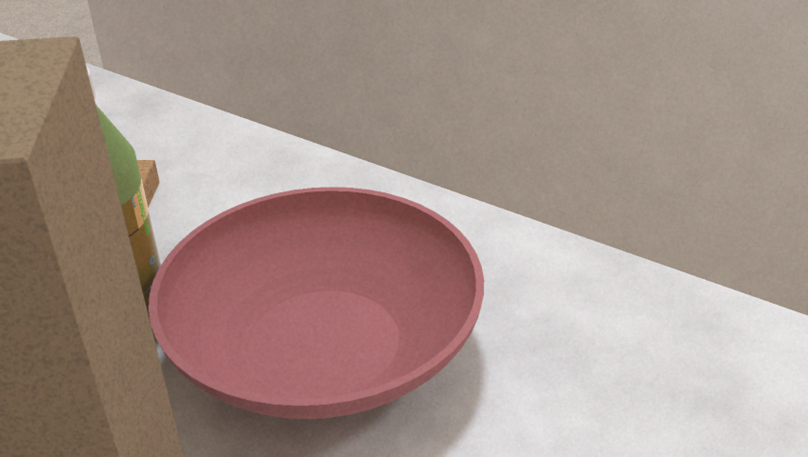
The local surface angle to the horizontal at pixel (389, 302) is 31°.
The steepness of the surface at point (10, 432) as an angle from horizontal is 90°.
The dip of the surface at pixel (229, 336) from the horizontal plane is 32°.
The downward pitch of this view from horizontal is 37°.
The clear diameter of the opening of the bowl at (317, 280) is 0.168 m.
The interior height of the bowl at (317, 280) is 0.044 m.
